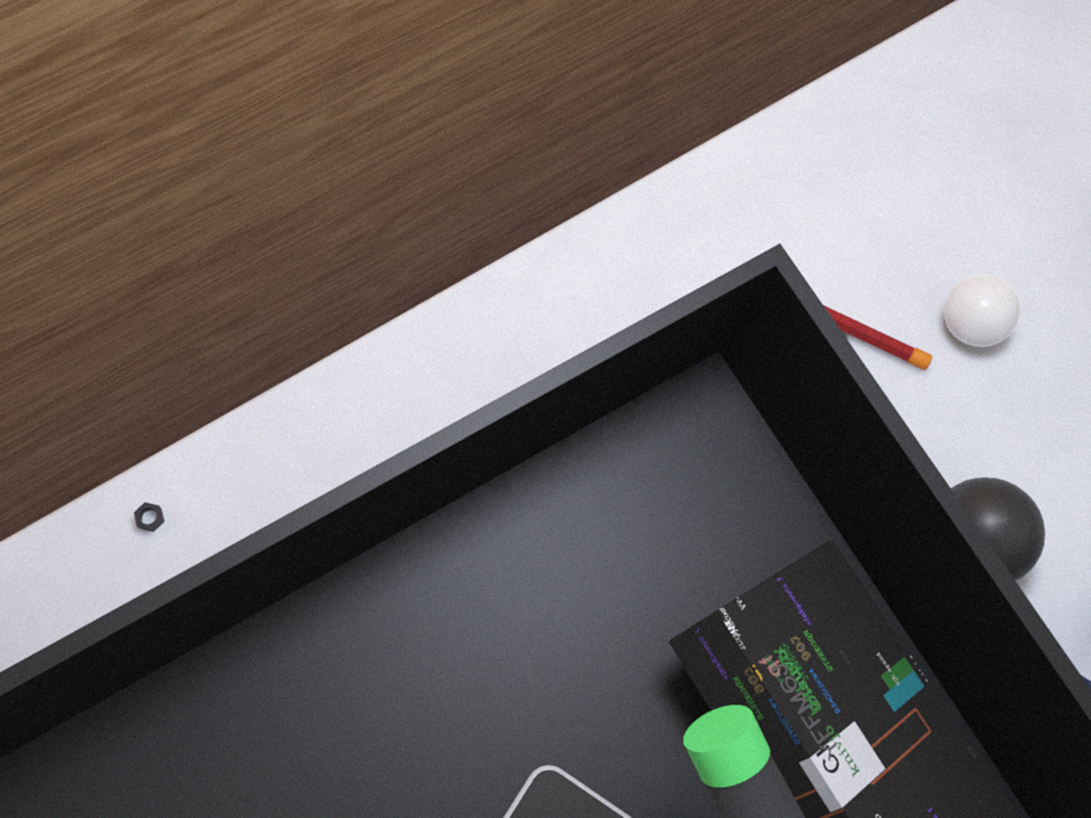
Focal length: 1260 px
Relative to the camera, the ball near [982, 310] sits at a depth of 67.6 cm.
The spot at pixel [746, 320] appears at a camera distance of 63.7 cm.
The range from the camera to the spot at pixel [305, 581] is 62.3 cm.
